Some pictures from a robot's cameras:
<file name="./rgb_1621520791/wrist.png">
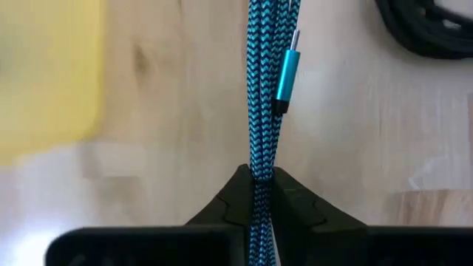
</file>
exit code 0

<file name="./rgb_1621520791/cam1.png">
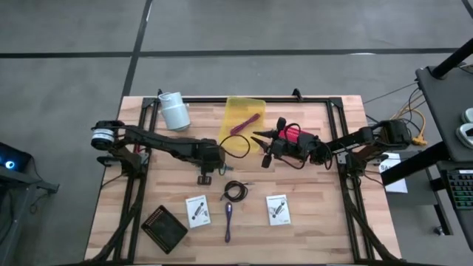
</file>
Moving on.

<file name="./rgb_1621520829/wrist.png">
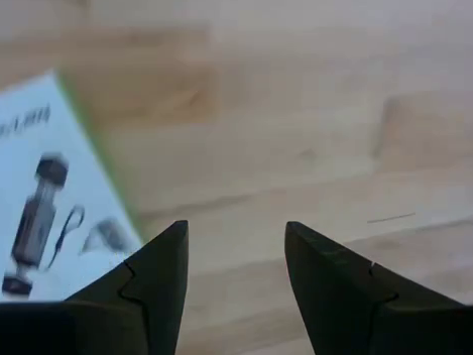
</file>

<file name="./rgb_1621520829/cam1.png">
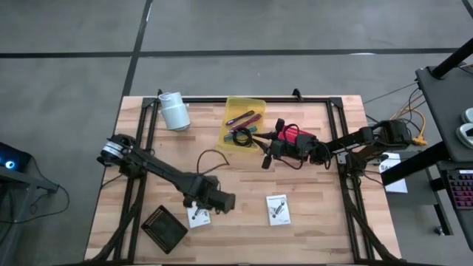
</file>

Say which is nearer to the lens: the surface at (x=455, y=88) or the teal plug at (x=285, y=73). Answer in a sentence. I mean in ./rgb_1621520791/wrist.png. The teal plug at (x=285, y=73) is nearer.
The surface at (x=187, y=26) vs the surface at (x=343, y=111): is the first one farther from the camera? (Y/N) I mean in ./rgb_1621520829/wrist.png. N
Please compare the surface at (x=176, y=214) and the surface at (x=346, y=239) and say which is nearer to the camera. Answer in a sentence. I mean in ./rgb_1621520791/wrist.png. The surface at (x=346, y=239) is nearer the lens.
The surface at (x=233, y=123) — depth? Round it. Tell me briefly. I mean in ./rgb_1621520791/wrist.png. 5 inches or so.
